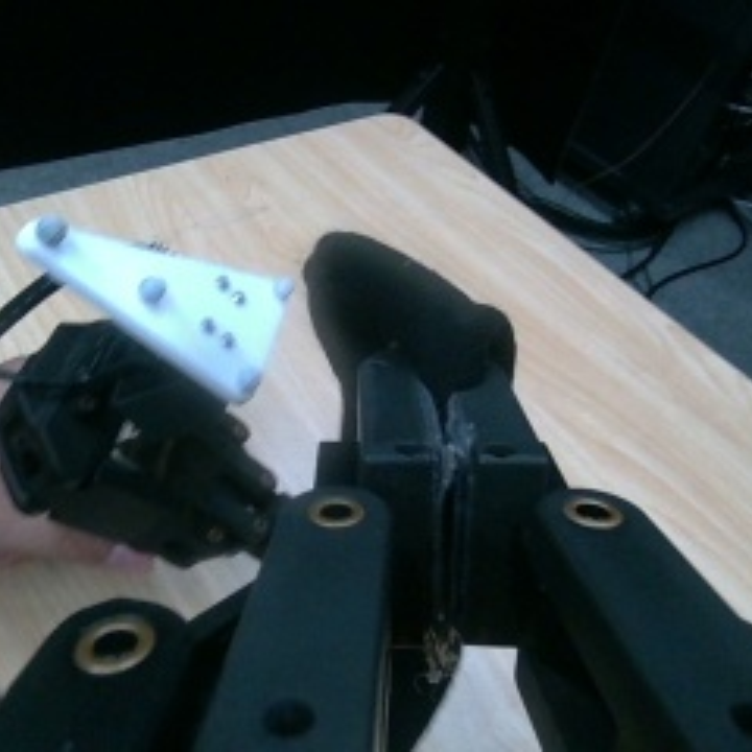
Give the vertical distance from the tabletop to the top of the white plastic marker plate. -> 19.7 centimetres.
